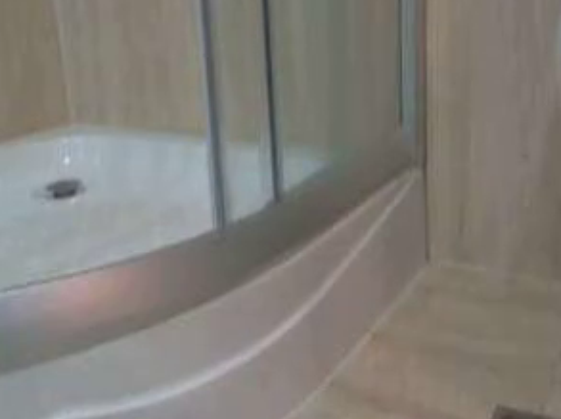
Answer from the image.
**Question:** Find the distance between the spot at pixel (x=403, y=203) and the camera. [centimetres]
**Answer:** 101.3cm.

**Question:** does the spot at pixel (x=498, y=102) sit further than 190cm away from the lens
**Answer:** No.

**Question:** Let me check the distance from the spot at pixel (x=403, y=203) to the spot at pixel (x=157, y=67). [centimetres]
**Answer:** 58.8cm.

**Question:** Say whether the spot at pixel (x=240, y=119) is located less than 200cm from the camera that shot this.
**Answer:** Yes.

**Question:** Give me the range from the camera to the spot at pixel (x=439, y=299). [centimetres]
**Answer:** 98.9cm.

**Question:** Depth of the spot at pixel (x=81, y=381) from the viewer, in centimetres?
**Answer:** 64.2cm.

